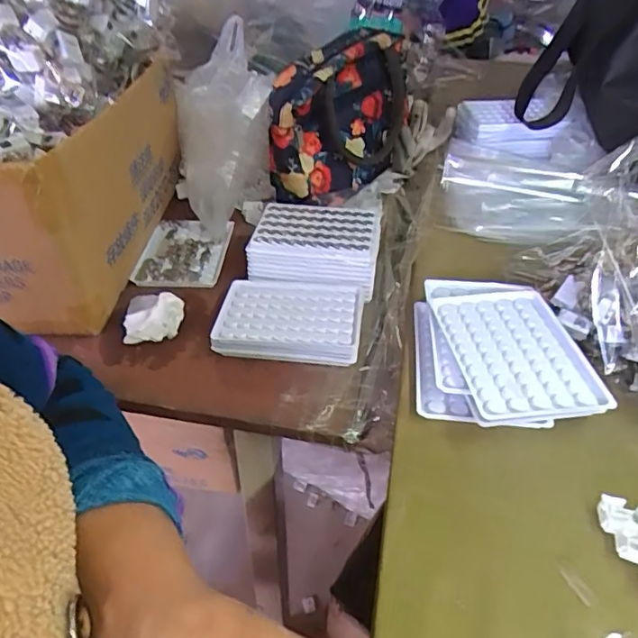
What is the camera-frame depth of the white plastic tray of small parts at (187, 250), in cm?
63.4
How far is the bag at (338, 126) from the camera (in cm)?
67.3
